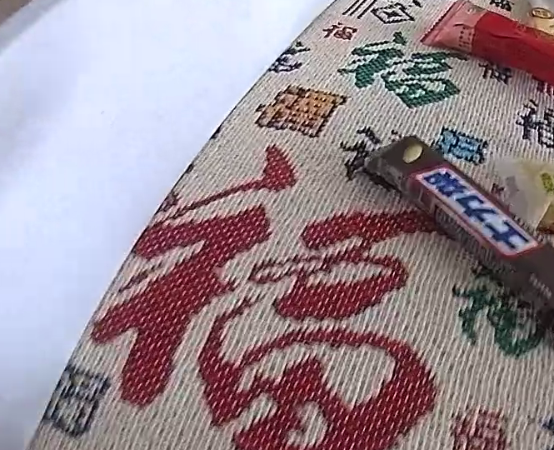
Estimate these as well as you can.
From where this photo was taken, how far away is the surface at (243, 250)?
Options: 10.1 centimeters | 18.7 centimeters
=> 18.7 centimeters
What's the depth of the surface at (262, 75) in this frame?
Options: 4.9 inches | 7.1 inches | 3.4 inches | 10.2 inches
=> 10.2 inches
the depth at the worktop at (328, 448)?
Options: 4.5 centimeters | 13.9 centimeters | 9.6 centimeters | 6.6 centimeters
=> 13.9 centimeters
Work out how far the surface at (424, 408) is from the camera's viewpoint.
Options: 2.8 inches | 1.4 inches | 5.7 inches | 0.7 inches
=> 5.7 inches
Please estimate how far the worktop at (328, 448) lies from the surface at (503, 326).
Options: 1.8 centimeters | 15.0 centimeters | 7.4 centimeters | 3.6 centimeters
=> 7.4 centimeters
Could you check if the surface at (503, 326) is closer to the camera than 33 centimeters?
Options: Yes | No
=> Yes
